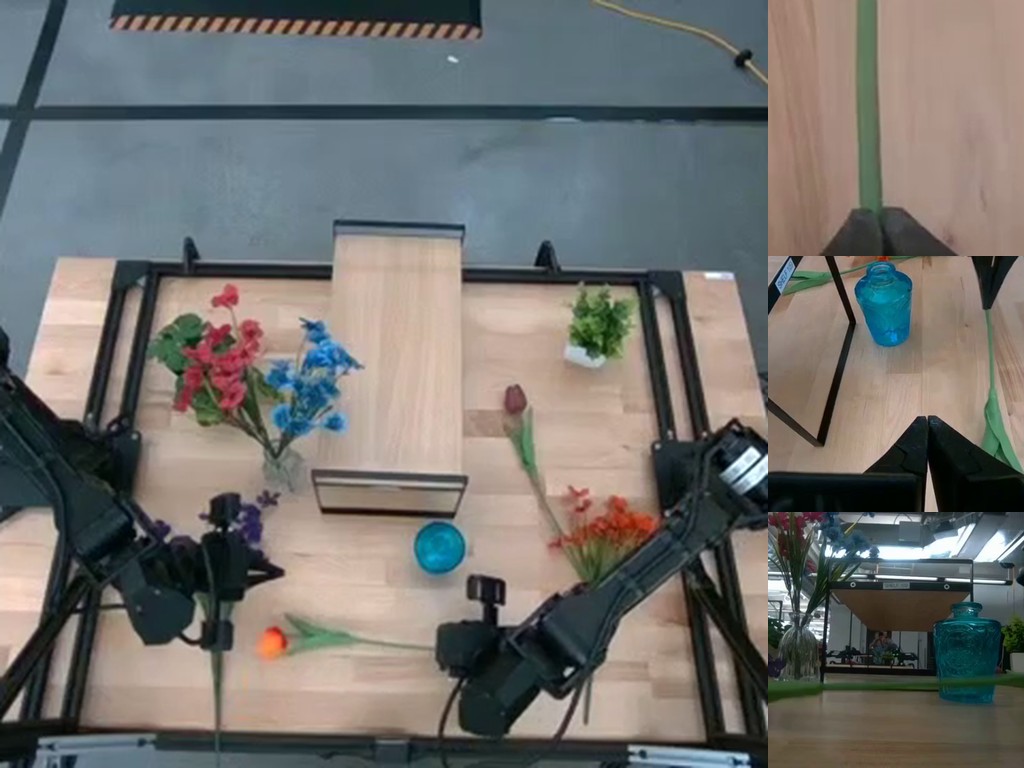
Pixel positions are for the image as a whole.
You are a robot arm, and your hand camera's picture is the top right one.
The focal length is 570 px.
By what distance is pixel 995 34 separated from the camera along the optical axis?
152 millimetres

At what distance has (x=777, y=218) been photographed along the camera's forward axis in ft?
0.441

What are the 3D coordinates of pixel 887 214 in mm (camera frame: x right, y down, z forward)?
(-2, 16, 105)

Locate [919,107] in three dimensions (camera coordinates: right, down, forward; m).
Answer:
(0.005, -0.005, 0.145)

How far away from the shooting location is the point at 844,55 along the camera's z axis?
0.146 meters

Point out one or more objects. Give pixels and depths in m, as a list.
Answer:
- green stem (868, 185): 0.139 m

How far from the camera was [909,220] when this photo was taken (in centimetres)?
10.1

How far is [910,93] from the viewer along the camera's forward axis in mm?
146

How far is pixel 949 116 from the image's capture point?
146 mm

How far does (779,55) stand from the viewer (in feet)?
0.471

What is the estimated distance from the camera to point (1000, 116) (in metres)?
0.147

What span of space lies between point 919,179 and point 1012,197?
23 millimetres
